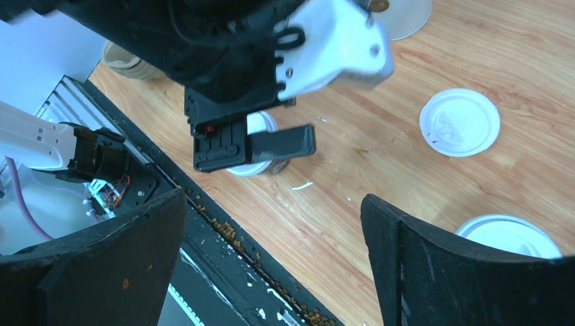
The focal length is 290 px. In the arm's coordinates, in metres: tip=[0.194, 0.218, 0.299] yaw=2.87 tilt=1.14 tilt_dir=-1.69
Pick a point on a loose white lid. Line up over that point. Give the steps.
Loose white lid: pixel (459, 122)
Spot straight below the gripper: (345, 218)
Offset right in the picture ≈ 0.157 m
Offset up in the picture ≈ 0.121 m
Picture right, in the arm's axes = (cos(yaw), sin(yaw)) = (cos(2.87), sin(2.87)) = (-0.963, 0.268)
Picture up, in the arm's axes = (-sin(yaw), cos(yaw)) = (-0.268, -0.963)
Move = offset right × picture right + offset up × picture up = 0.157 × (-0.963, 0.268) + 0.121 × (-0.268, -0.963) = (-0.184, -0.074) m
Target = tip + move = (0.194, 0.218) + (-0.184, -0.074) = (0.010, 0.144) m
Distance to move = √((-0.184)² + (-0.074)²) = 0.198 m
Already lined up (within 0.02 m)? 0.198 ≥ 0.02, so no
